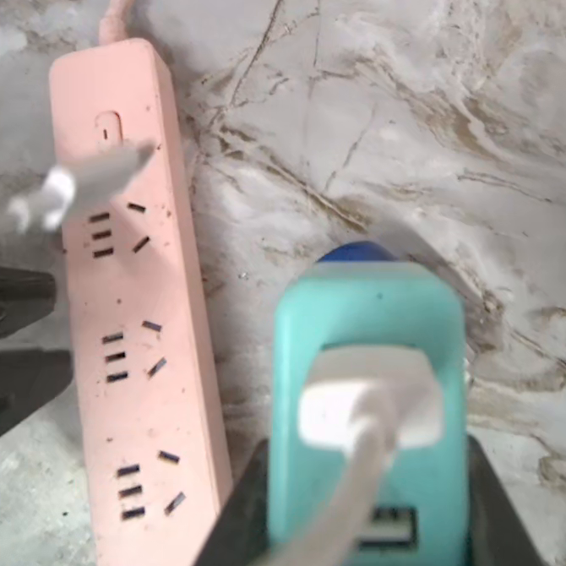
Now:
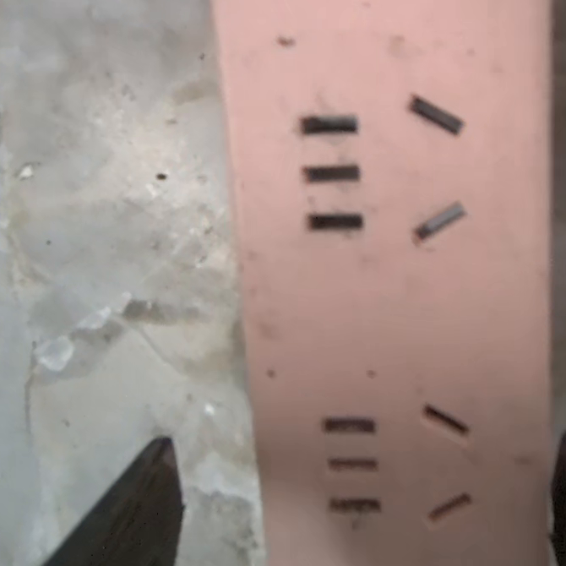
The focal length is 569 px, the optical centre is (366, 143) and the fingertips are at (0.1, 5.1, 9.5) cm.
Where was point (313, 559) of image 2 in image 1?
out of view
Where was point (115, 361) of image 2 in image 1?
out of view
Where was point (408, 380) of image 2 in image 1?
out of view
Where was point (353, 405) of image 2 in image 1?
out of view
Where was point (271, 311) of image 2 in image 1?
[108, 563]
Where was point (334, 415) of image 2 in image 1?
out of view
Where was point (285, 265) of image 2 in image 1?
[113, 539]
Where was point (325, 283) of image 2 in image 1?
[131, 543]
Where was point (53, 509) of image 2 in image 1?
out of view
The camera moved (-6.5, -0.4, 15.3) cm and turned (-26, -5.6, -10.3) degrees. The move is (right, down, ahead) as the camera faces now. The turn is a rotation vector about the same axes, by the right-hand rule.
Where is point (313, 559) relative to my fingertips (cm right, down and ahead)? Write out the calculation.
Same point in image 1: out of view, so can't triangulate
Estimated depth: about 8.5 cm
Right of the camera: about -0.8 cm
Down from the camera: about 5.8 cm
From the fingertips = (right, down, depth) - fingertips = (-0.8, 5.8, 8.5) - (0.1, 5.1, 9.5) = (-0.9, 0.7, -1.0) cm
Between the fingers? yes
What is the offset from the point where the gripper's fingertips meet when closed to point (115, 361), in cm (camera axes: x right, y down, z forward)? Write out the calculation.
Same point in image 1: out of view, so can't triangulate
Estimated depth: about 11.6 cm
Right of the camera: about -5.1 cm
Down from the camera: about 4.2 cm
From the fingertips = (right, down, depth) - fingertips = (-5.1, 4.2, 11.6) - (0.1, 5.1, 9.5) = (-5.2, -0.9, 2.1) cm
Between the fingers? no
